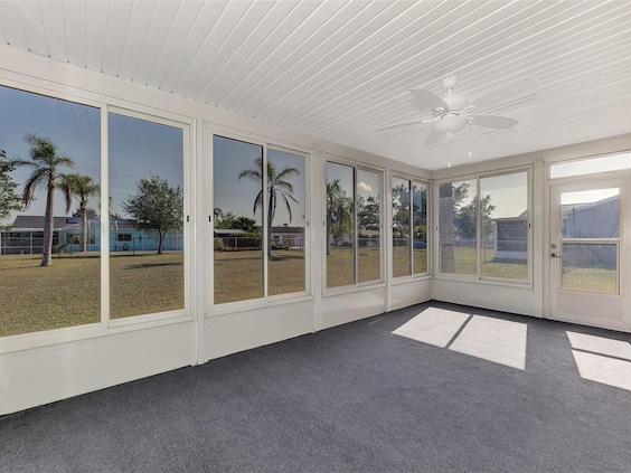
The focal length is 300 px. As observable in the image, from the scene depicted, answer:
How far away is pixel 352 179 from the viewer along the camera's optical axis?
503cm

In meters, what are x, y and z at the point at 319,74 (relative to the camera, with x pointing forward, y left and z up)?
(2.71, -0.04, 1.46)

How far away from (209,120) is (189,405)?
2.83 metres

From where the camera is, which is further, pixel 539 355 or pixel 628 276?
pixel 628 276

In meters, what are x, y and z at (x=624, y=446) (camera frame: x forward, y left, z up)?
(1.90, -1.99, -1.35)

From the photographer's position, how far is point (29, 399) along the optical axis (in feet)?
7.97

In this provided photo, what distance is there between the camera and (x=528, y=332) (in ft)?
13.7

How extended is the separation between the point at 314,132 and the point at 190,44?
7.12ft

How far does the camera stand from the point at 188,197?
3.27 metres

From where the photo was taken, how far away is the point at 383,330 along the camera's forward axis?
4.39 m

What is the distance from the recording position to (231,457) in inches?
73.2

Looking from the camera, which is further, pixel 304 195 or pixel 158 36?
pixel 304 195

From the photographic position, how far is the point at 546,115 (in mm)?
3470

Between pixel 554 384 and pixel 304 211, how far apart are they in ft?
10.9

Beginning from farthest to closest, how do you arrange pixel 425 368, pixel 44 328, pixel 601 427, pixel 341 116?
pixel 341 116 > pixel 425 368 > pixel 44 328 > pixel 601 427

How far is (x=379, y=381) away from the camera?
111 inches

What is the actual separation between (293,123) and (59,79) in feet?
7.57

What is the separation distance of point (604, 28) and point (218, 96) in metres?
3.21

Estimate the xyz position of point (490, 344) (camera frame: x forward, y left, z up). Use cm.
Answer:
(373, -219, -136)

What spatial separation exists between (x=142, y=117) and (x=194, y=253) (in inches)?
57.0

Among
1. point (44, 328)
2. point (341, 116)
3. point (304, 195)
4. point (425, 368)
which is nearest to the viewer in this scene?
point (44, 328)

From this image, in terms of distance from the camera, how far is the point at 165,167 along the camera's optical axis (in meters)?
3.22

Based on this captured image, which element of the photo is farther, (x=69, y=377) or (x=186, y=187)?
(x=186, y=187)
